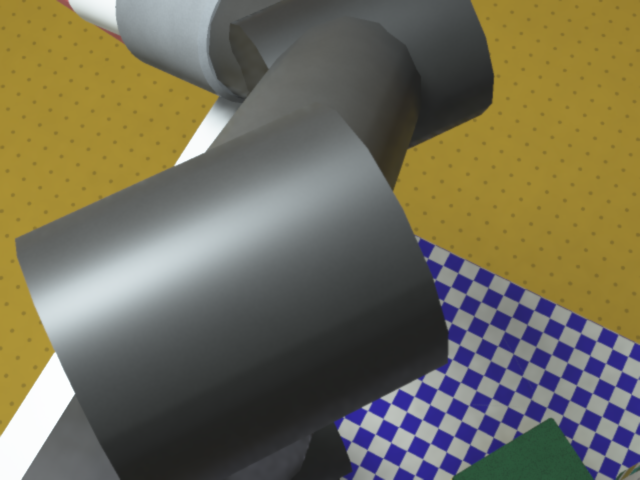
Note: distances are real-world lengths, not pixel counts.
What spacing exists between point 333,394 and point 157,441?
0.047 metres

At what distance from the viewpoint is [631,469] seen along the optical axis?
77.0cm

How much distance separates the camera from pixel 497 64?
1.735 meters

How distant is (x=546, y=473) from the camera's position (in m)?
0.777

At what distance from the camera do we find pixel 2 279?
5.237ft

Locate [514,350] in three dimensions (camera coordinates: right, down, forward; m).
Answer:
(0.156, 0.089, 0.846)

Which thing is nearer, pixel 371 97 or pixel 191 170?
pixel 191 170

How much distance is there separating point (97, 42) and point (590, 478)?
4.042ft

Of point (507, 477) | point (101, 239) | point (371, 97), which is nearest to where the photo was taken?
point (101, 239)

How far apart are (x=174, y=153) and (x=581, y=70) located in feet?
2.228

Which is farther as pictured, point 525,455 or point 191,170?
point 525,455

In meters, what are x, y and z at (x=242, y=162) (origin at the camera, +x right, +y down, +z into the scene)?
(-0.020, -0.020, 0.275)

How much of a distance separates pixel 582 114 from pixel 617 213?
0.178 meters

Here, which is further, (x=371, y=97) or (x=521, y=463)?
(x=521, y=463)

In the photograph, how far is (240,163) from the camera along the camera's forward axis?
275 millimetres

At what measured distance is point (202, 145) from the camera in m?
0.571

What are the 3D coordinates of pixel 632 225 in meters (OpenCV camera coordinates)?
(0.485, -0.023, 1.633)

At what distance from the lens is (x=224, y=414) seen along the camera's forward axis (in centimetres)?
26.1

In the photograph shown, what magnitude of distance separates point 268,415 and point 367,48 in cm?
19.1

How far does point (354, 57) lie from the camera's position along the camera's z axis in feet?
1.311

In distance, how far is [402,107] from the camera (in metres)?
0.404

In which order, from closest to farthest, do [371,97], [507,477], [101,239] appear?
[101,239]
[371,97]
[507,477]

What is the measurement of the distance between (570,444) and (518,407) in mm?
57
